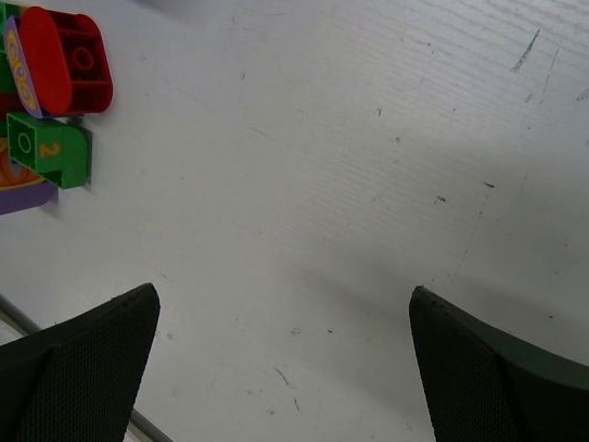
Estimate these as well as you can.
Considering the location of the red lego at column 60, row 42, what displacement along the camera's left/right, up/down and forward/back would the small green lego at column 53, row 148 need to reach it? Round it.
2 cm to the right; 6 cm up; 3 cm back
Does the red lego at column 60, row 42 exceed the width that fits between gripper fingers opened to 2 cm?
yes
